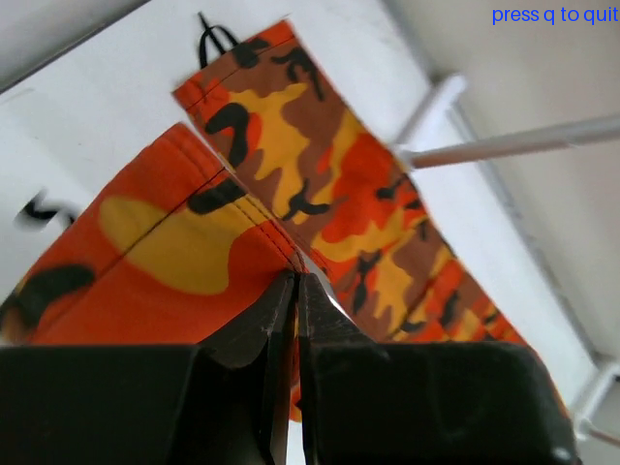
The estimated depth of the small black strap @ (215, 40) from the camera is 45.2 cm.
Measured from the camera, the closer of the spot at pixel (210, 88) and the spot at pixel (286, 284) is the spot at pixel (286, 284).
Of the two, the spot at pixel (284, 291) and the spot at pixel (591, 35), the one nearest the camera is the spot at pixel (284, 291).
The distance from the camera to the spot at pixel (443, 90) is 59.5 cm.
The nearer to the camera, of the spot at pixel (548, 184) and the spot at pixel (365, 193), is the spot at pixel (365, 193).
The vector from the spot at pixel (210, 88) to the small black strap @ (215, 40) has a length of 6.0 cm.
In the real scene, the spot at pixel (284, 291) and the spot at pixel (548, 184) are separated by 66.7 cm, point to point.
